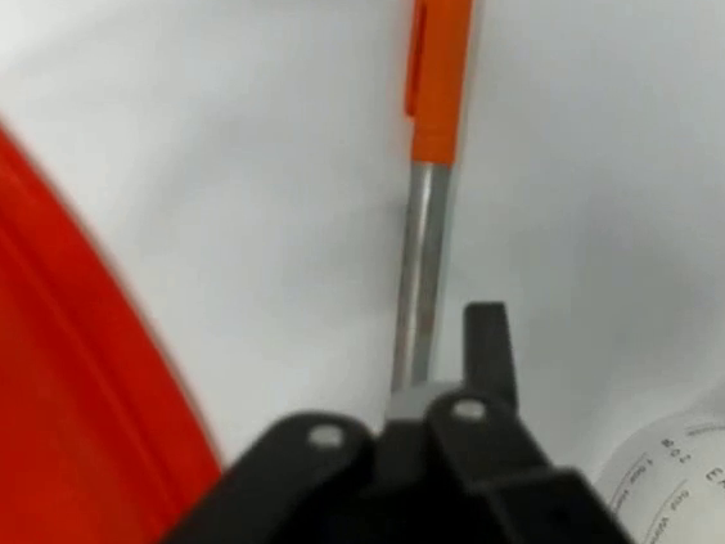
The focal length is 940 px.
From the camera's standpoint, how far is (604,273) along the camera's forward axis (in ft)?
0.954

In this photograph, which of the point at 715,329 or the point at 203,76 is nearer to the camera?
the point at 203,76

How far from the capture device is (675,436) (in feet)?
0.976

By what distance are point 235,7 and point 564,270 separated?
123mm

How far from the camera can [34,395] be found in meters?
0.246

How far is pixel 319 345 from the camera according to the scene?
0.272 metres

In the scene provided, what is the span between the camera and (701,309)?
0.302 m

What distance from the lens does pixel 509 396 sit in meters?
0.132

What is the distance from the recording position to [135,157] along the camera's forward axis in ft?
0.822

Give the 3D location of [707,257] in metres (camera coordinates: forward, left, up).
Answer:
(0.299, -0.113, 0.005)

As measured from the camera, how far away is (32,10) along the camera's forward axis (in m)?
0.239

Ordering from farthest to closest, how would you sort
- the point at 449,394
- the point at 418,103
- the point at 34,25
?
the point at 418,103
the point at 34,25
the point at 449,394

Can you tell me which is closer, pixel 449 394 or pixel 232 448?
pixel 449 394

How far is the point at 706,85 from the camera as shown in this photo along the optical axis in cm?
28.9

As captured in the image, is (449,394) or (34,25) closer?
(449,394)

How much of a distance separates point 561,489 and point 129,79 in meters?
0.183

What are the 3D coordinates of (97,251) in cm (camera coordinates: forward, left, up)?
(25.1, 6.8, 0.5)

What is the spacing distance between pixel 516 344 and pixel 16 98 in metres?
0.154

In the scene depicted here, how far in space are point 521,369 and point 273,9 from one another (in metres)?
0.129

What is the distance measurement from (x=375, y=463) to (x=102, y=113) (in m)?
0.155

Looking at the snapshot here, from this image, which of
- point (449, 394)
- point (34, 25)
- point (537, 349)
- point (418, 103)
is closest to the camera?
point (449, 394)

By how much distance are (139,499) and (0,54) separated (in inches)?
4.69

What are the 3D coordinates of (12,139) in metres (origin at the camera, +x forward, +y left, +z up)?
(0.243, 0.086, 0.033)
